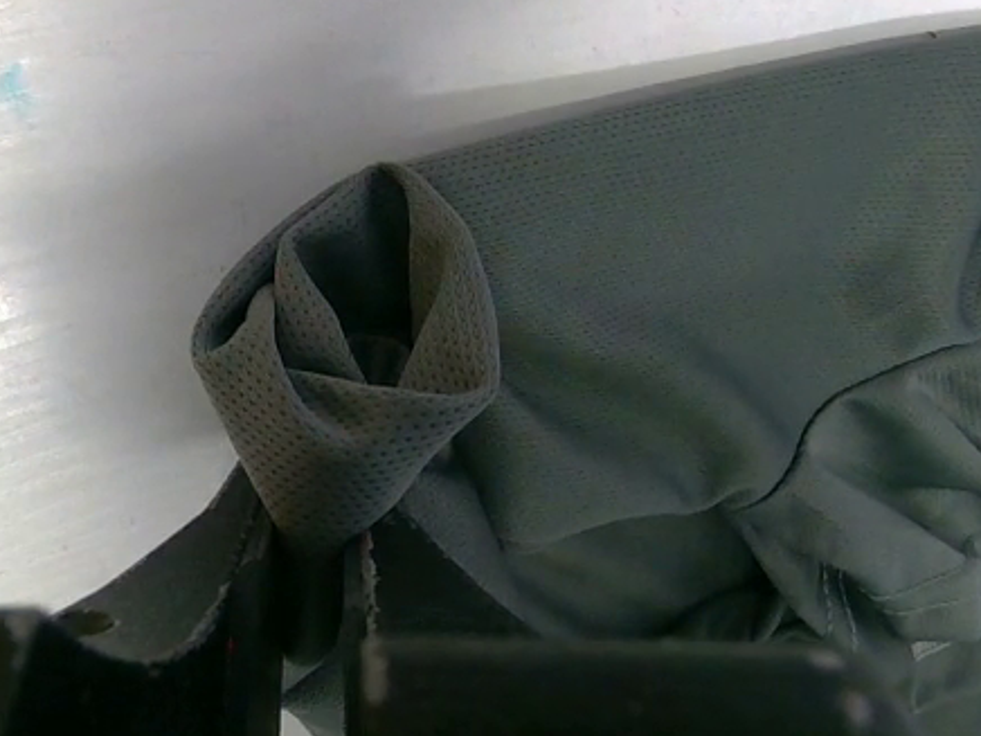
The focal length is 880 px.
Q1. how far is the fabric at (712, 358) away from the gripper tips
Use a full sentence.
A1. The fabric at (712, 358) sits 3.2 inches from the gripper's fingertips.

